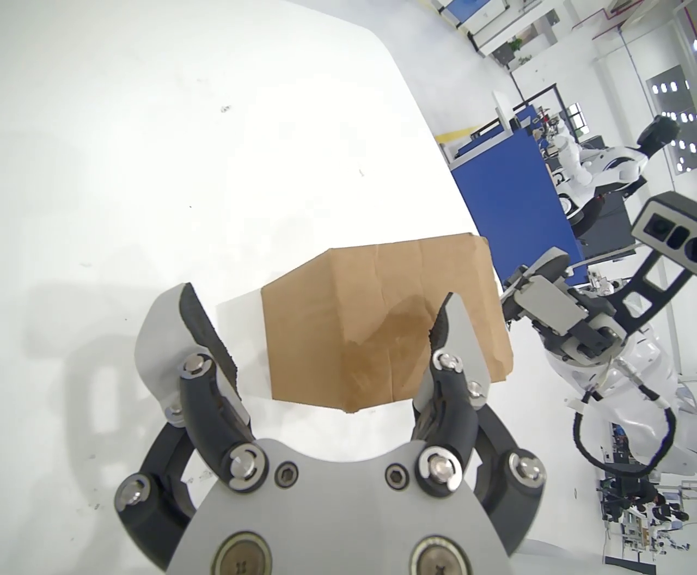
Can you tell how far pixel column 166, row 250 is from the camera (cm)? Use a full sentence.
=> The distance between the lens and pixel column 166, row 250 is 16 cm.
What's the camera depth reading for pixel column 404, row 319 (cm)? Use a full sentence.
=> In this image, the depth of pixel column 404, row 319 is roughly 13 cm.
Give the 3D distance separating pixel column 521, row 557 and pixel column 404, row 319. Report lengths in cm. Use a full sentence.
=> The distance separating pixel column 521, row 557 and pixel column 404, row 319 is roughly 43 cm.
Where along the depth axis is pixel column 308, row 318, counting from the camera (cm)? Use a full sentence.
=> The distance from the camera to pixel column 308, row 318 is 14 cm.
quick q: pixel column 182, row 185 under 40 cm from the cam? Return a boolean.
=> true
